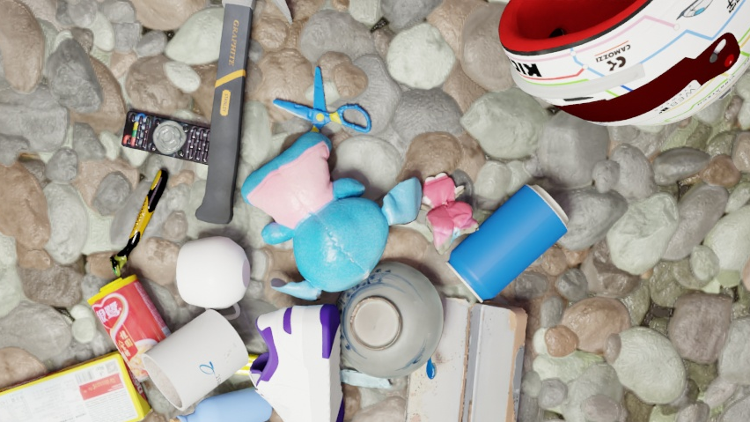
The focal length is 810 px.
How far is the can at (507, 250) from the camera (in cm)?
100.3
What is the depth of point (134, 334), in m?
0.988
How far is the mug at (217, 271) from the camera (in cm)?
101.1
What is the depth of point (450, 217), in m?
0.988
